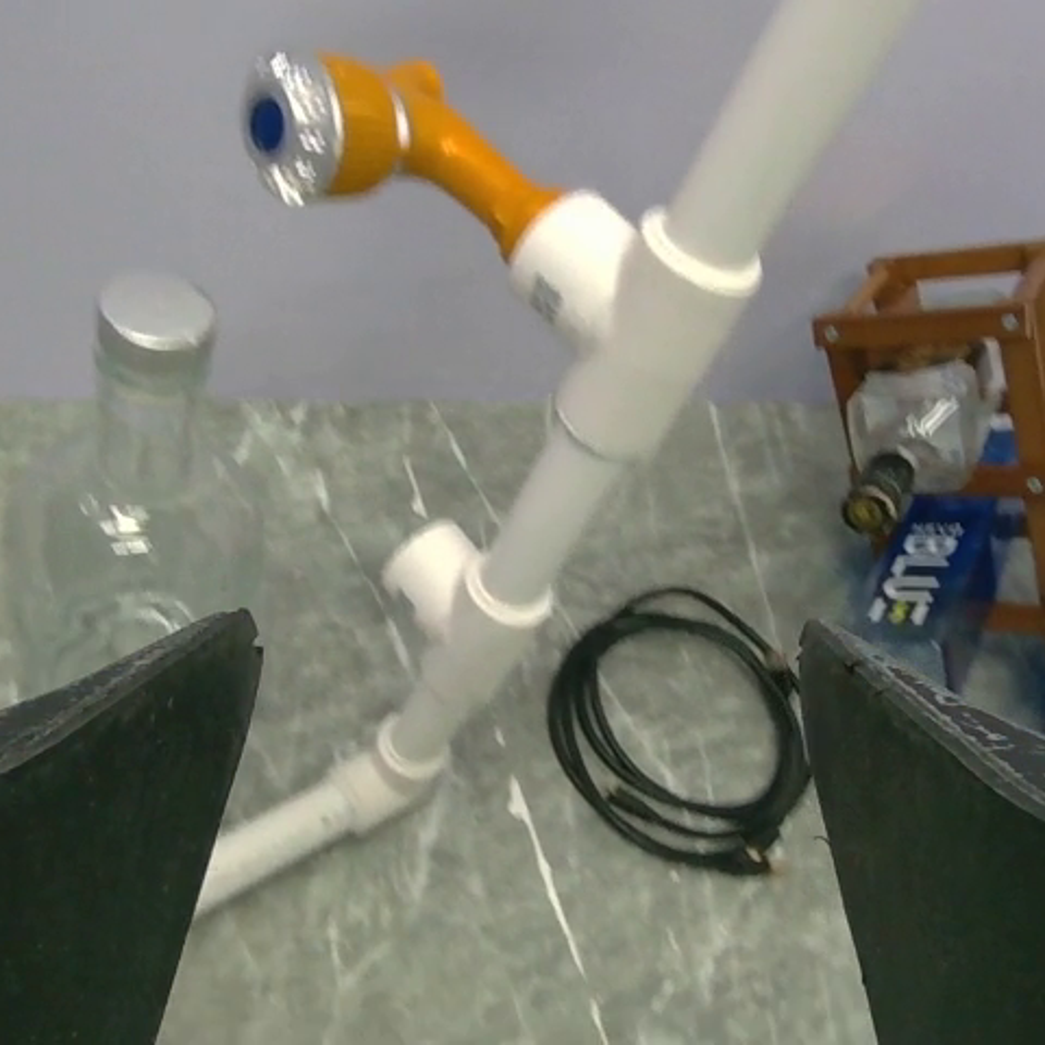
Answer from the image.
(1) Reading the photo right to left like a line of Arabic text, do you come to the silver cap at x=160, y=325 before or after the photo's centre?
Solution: after
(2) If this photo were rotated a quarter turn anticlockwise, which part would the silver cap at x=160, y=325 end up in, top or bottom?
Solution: bottom
